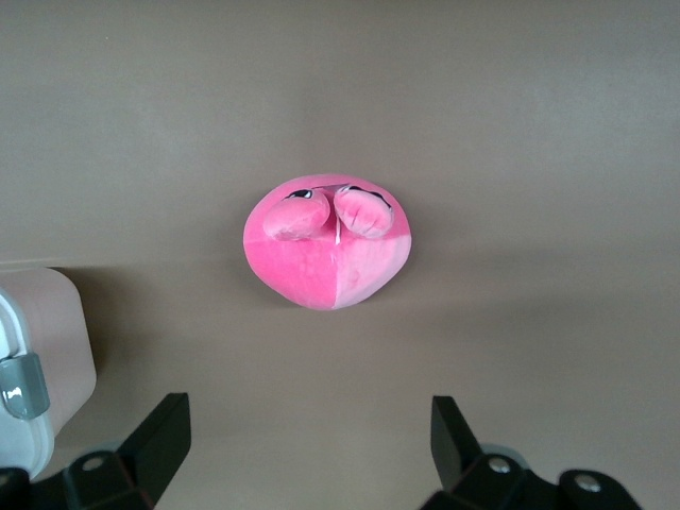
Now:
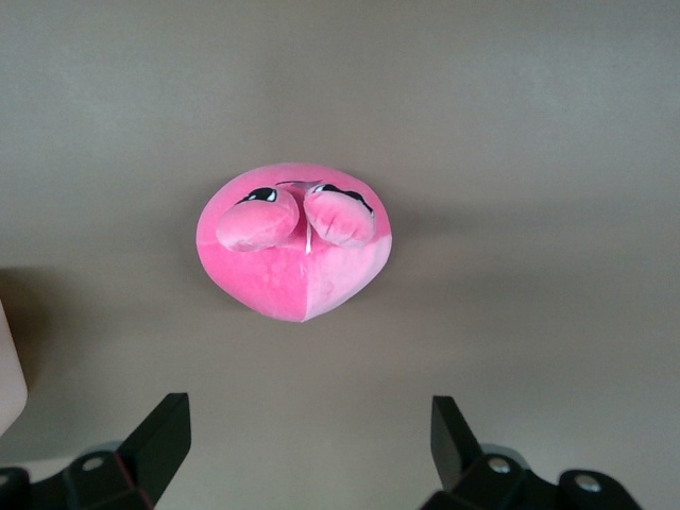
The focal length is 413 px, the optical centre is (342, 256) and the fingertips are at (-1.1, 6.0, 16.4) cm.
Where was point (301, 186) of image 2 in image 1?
[331, 189]
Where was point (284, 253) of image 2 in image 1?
[317, 244]
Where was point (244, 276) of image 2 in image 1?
[284, 267]
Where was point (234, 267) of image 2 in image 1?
[275, 259]
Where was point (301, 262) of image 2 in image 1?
[331, 251]
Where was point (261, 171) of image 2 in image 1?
[299, 180]
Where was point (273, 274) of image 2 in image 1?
[308, 263]
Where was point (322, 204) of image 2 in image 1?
[348, 199]
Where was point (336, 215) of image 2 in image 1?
[360, 207]
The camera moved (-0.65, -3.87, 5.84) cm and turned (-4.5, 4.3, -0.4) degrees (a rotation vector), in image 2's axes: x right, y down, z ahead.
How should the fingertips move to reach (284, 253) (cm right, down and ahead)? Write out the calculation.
Same point in image 1: (317, 244)
Lens distortion: small
Without the rotation = (317, 244) rotated by (4.5, -4.3, 0.4) degrees = (286, 211)
Parallax in y = 211 - 253 = -42 px
Pixels from centre = 211 - 256 = -45 px
Depth = (focal length · move down - pixels from centre · move ahead) / parallax = (413 · (-3.87) - (-45) · 5.84) / (-42) = (-1598.31 - (-262.8)) / (-42) = -1335.51 / (-42) = 31.8 cm
Right of the camera = (x - centre x) · depth / focal length = (284 - 342) · 31.8 / 413 = -4.5 cm
Down from the camera = (y - centre y) · depth / focal length = (253 - 256) · 31.8 / 413 = -0.2 cm
From the fingertips = (right, down, depth) - fingertips = (-4.5, -0.2, 31.8) - (-1.1, 6.0, 16.4) = (-3.4, -6.2, 15.4) cm
Would closing now pinch that exact spot? no
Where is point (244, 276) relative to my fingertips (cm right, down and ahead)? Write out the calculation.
Same point in image 1: (284, 267)
Lens distortion: small
Without the rotation = (284, 267) rotated by (4.5, -4.3, 0.4) degrees = (252, 234)
Parallax in y = 234 - 276 = -42 px
Pixels from centre = 234 - 256 = -22 px
Depth = (focal length · move down - pixels from centre · move ahead) / parallax = (413 · (-3.87) - (-22) · 5.84) / (-42) = (-1598.31 - (-128.48)) / (-42) = -1469.83 / (-42) = 35.0 cm
Right of the camera = (x - centre x) · depth / focal length = (244 - 342) · 35.0 / 413 = -8.3 cm
Down from the camera = (y - centre y) · depth / focal length = (276 - 256) · 35.0 / 413 = 1.7 cm
From the fingertips = (right, down, depth) - fingertips = (-8.3, 1.7, 35.0) - (-1.1, 6.0, 16.4) = (-7.2, -4.3, 18.6) cm
Would closing now pinch that exact spot? no
